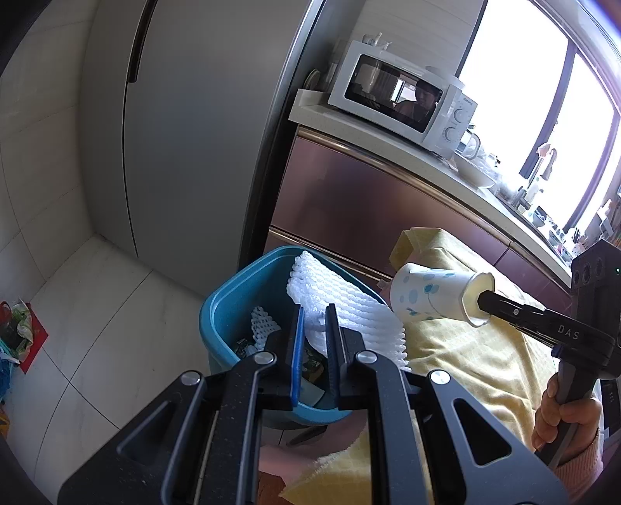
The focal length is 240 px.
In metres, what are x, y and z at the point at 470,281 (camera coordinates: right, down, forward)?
(0.123, 0.024, 0.156)

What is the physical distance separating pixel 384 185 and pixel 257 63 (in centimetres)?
41.5

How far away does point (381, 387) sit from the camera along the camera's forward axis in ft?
0.201

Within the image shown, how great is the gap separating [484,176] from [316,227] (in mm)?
579

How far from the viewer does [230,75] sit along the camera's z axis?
15.47 inches

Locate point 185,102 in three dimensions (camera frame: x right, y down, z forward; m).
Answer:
(-0.309, -0.361, 0.439)

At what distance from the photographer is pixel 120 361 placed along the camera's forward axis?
1.936ft

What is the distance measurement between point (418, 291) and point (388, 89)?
0.672 m

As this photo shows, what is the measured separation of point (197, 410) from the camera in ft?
0.178

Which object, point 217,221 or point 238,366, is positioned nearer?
point 238,366

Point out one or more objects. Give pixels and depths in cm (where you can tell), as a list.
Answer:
- yellow cloth (481, 350): 22.2 cm
- white microwave (404, 101): 58.7 cm
- blue bin (221, 311): 25.3 cm
- counter (386, 135)
- paper cup (439, 297): 17.0 cm

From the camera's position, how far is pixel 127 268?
2.829 feet

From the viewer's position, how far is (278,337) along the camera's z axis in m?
0.095

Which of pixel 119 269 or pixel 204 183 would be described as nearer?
pixel 204 183

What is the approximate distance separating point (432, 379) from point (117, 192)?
100.6cm

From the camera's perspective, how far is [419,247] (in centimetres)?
44.4

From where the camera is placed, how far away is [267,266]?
307 mm
